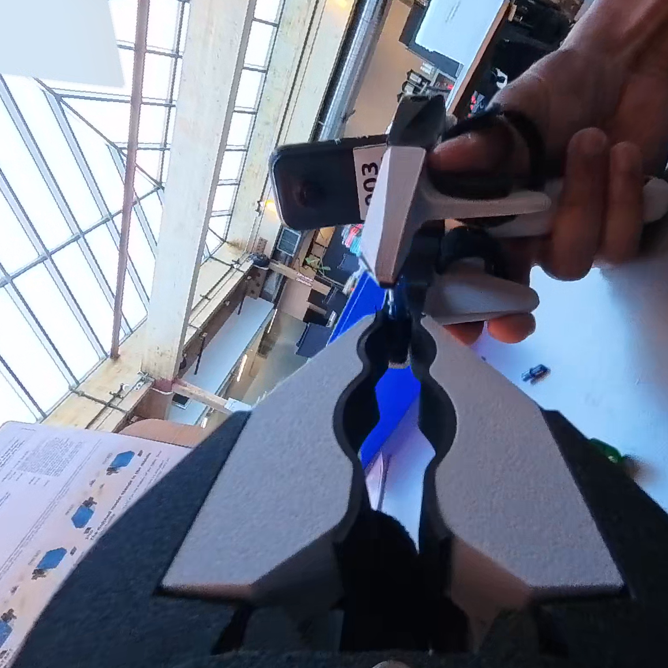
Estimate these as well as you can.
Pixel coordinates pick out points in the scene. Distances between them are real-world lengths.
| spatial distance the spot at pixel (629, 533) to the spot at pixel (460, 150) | 5.4 inches |
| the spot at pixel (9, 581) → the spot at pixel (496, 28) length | 106.5 inches |
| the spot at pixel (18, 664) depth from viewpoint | 2.3 inches |
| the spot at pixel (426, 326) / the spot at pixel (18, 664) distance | 3.9 inches |
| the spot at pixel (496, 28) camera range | 89.3 inches |
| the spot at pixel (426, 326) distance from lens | 4.9 inches |
